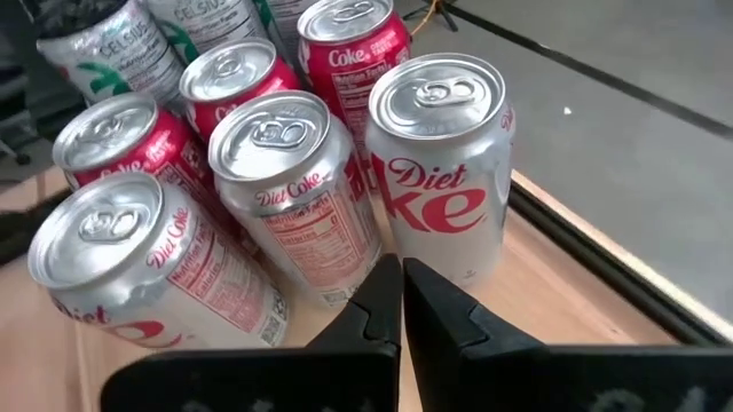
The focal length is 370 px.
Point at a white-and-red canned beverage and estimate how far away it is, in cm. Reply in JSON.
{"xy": [291, 187], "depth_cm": 14.5}
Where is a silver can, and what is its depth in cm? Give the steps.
Position in the image: (116, 57)
Opposite edges: (79, 89), (171, 48)
Span in the image = √((171 - 79)² + (89 - 48)²) = 101 px
Real span ≈ 5.3 cm
Depth = focal length × real span / span in the image = 370 × 5.3 / 101 = 19.4 cm
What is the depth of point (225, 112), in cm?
18.2
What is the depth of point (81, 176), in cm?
17.2
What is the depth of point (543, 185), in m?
1.416
